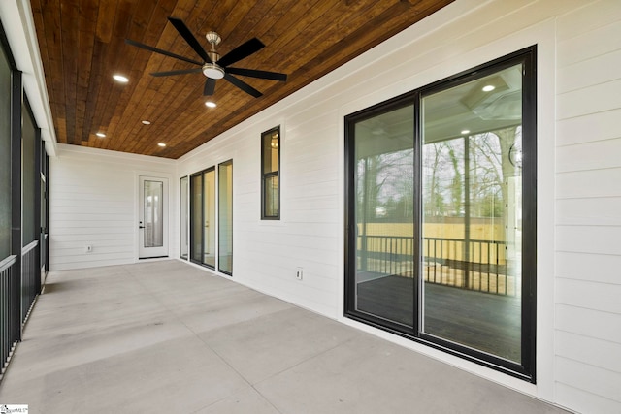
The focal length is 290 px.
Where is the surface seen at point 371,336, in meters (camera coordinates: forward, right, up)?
(2.82, 0.60, -1.28)

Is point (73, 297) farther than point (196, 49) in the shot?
Yes

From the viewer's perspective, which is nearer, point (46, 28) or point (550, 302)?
point (550, 302)

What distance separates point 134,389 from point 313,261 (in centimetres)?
214

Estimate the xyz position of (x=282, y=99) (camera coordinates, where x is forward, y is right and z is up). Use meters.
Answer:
(4.07, -0.39, 1.53)

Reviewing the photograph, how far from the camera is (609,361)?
64.7 inches

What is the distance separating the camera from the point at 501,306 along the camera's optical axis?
10.7 feet

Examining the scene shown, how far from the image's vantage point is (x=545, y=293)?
185 centimetres

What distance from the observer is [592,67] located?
1715mm

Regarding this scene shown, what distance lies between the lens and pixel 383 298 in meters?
3.29

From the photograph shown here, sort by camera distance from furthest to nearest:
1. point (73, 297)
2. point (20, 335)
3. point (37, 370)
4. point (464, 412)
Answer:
point (73, 297) → point (20, 335) → point (37, 370) → point (464, 412)

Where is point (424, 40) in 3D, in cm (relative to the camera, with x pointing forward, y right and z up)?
(251, 100, 146)

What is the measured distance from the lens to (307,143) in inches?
148

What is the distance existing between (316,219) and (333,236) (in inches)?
13.7

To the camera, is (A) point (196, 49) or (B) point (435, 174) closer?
(A) point (196, 49)

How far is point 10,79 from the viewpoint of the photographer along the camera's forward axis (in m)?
2.58

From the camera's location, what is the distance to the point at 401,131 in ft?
9.30

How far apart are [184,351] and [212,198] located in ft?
13.5

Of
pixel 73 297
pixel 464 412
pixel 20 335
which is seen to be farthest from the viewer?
pixel 73 297

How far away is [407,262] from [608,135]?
1719 mm

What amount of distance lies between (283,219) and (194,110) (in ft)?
7.12

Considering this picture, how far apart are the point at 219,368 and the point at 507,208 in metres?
3.35

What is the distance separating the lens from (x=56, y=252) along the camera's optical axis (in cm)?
629
